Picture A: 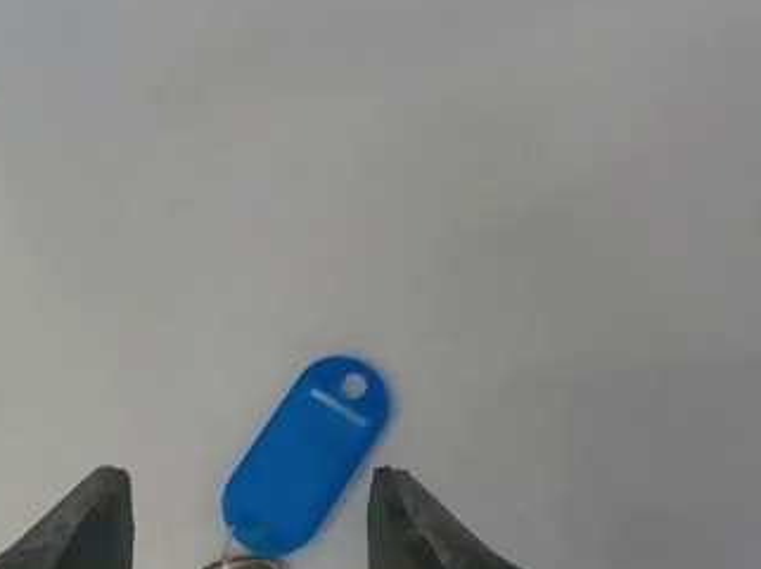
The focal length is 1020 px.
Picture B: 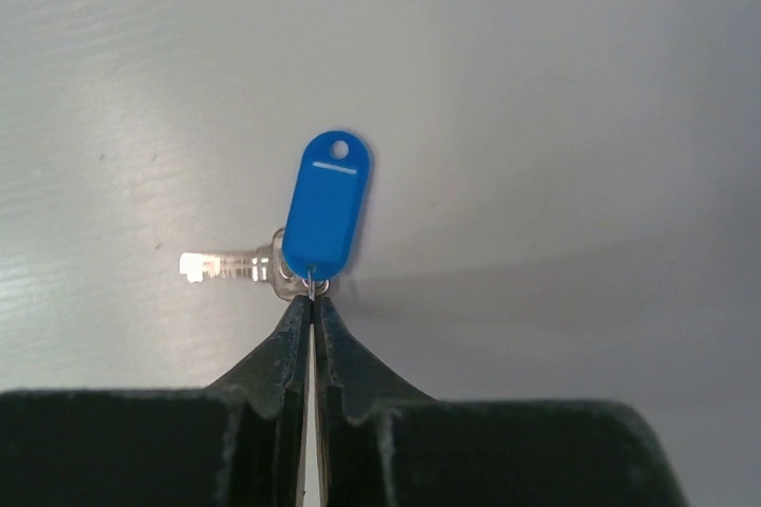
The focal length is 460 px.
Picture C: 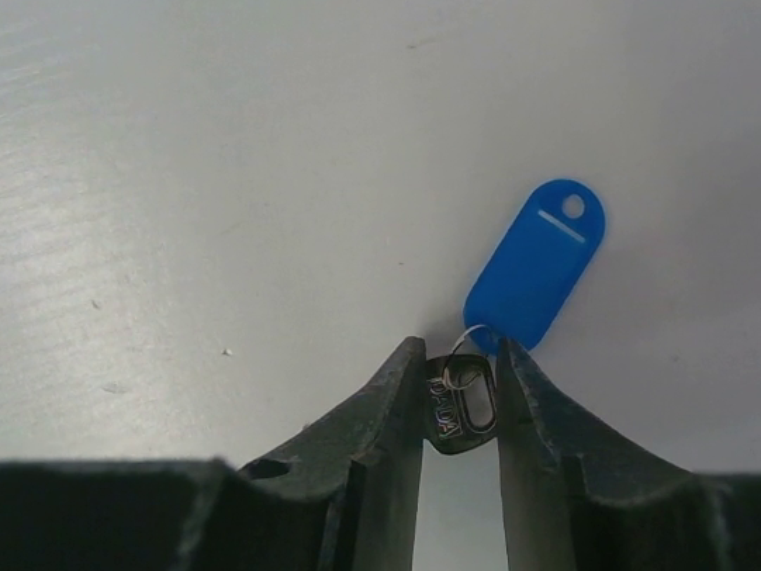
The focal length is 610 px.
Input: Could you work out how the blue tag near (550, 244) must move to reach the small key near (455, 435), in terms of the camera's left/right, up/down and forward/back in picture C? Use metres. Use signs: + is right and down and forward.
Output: [-0.024, 0.047, -0.006]
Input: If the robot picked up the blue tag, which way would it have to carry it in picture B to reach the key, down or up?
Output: down
